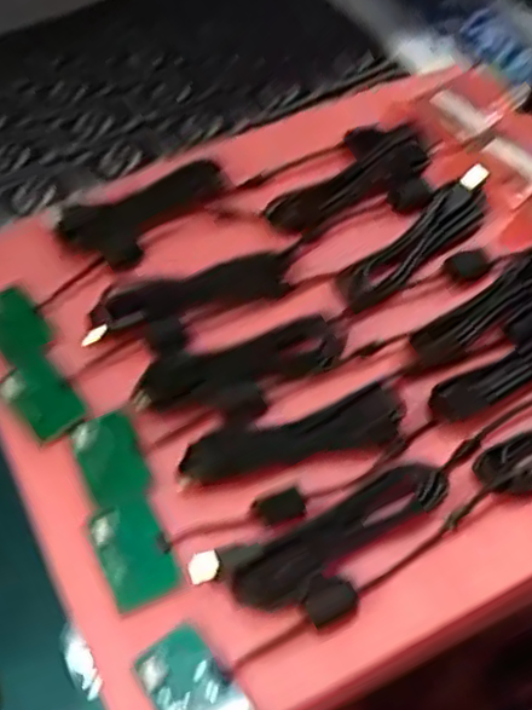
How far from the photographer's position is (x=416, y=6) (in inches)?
40.00

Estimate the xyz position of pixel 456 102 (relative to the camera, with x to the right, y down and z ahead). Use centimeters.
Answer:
(16.6, -21.9, 71.6)

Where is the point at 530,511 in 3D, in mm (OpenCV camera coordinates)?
(163, 96, 483)

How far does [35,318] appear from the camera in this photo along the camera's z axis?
584mm

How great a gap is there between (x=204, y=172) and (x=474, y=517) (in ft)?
1.137

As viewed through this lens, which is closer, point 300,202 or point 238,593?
point 238,593

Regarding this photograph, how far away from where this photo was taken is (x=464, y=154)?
0.668 metres

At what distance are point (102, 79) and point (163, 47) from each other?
80mm

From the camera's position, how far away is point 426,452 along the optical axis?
0.509 metres

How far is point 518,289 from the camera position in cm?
57.4

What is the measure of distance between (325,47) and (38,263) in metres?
0.509

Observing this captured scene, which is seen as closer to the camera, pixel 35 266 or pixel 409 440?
pixel 409 440

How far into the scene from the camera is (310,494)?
487mm

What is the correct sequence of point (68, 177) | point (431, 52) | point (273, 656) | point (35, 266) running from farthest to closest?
1. point (431, 52)
2. point (68, 177)
3. point (35, 266)
4. point (273, 656)

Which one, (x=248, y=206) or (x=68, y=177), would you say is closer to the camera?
(x=248, y=206)

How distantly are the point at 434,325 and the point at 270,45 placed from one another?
519 mm

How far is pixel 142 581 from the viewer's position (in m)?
0.481

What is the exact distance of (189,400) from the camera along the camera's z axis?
536 mm

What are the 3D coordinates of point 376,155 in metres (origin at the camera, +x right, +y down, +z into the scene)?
(0.089, -0.160, 0.659)

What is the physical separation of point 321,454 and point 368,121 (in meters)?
0.320

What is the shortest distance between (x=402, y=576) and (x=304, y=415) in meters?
0.127

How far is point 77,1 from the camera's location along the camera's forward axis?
941 millimetres

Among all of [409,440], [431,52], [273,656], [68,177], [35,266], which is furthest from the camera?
[431,52]
